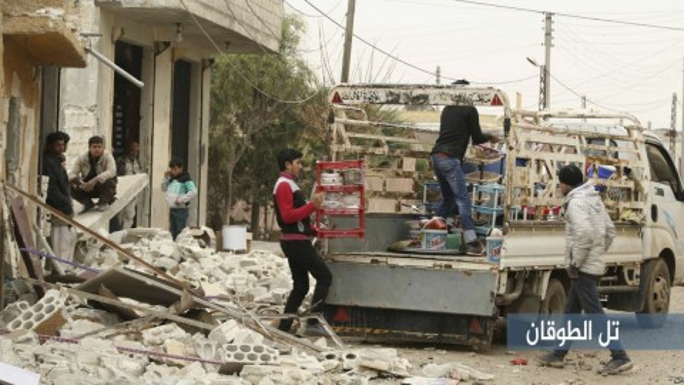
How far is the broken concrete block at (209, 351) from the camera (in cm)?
1111.7
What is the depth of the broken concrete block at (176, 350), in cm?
1112.5
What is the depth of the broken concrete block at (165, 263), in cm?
1753.1
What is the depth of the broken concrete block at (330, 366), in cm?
1150.8
